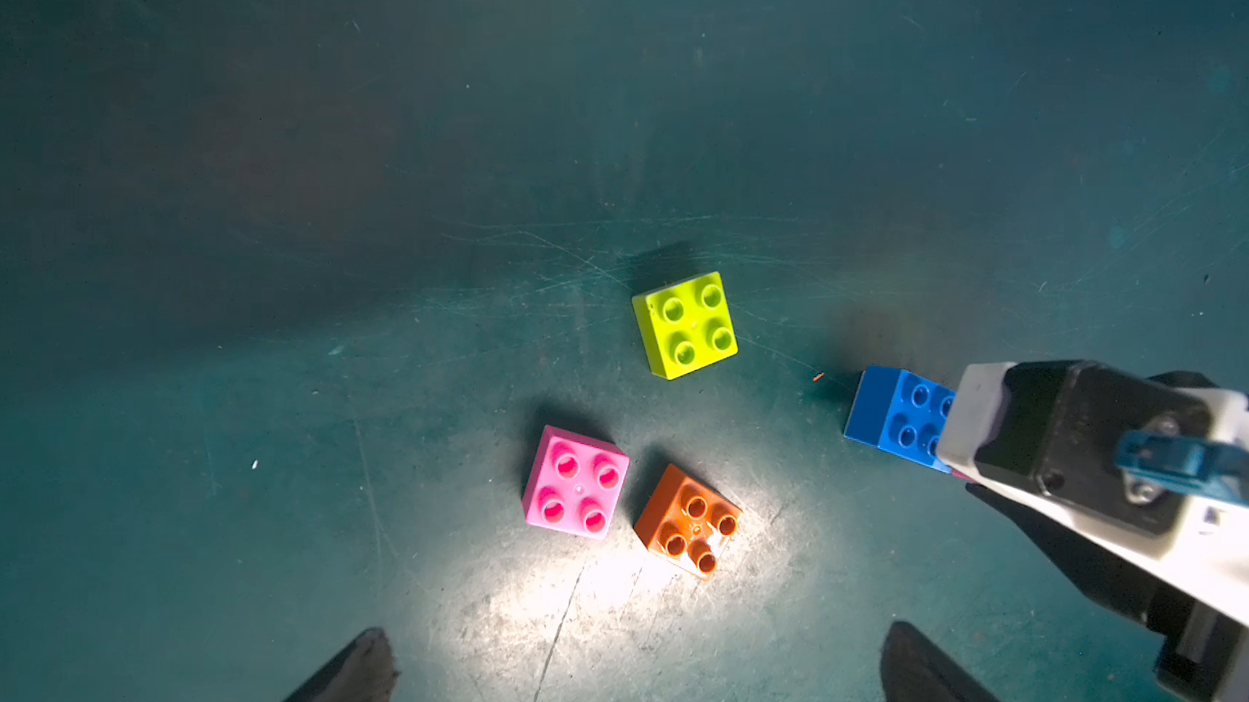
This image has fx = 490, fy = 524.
Question: Does the width of the lime-green studded plastic brick exceed 0.02 m?
a. Yes
b. No
Answer: a. Yes

Question: Is the lego at pixel [580, 467] more than 0.05 m in width?
a. No
b. Yes
Answer: a. No

